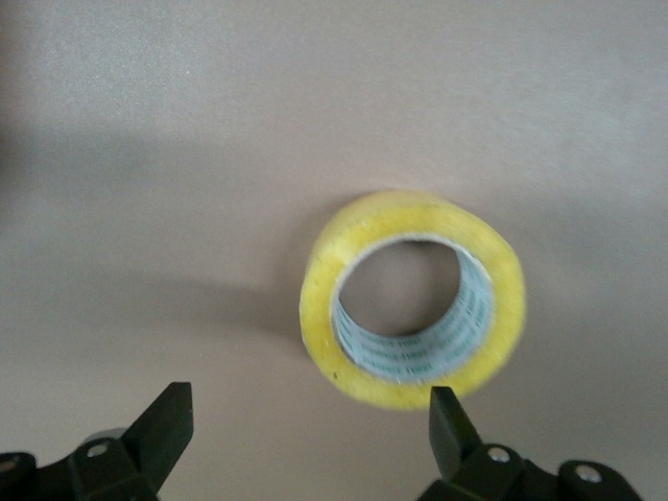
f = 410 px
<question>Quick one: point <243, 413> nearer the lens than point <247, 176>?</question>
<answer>No</answer>
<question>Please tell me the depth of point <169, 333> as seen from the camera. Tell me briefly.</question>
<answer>25.1 centimeters or so.</answer>
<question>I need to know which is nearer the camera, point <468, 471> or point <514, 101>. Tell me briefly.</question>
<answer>I'd say point <468, 471>.</answer>
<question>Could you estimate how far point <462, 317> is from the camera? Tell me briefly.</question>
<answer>23.0 centimeters, roughly.</answer>
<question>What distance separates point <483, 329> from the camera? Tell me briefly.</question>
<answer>Point <483, 329> sits about 20.5 centimeters away.</answer>
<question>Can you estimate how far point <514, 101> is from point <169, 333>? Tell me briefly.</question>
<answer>Estimated: 24.1 centimeters.</answer>
